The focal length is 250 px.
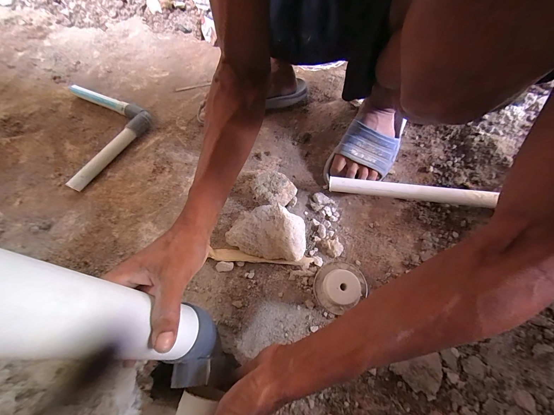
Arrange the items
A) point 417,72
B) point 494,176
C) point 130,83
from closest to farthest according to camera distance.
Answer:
point 417,72 → point 494,176 → point 130,83

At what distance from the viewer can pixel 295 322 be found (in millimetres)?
374

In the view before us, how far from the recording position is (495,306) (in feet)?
0.61

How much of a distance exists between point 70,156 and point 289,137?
490 millimetres

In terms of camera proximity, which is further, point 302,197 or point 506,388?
point 302,197

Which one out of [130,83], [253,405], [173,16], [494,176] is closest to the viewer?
[253,405]

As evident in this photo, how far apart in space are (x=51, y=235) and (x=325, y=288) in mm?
501

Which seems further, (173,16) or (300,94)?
(173,16)

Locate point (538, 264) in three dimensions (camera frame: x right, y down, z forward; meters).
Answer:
(0.188, 0.041, 0.178)

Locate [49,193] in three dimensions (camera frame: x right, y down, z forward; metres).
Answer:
(-0.461, -0.028, 0.502)

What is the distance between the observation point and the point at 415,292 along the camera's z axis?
0.22 metres

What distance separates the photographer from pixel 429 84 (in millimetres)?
166

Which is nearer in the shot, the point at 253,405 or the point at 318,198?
the point at 253,405

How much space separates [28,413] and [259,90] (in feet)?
1.44

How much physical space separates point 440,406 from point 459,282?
0.21m

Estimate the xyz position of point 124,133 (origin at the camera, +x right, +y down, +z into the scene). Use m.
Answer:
(-0.332, -0.161, 0.539)

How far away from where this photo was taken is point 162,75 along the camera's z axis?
26.79 inches

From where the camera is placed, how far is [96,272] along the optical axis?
41.9 cm

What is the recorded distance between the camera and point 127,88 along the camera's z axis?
2.110ft

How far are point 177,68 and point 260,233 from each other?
1.900 feet

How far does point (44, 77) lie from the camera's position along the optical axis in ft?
2.24

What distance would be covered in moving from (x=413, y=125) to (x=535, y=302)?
455mm

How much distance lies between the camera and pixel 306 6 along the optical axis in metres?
0.38
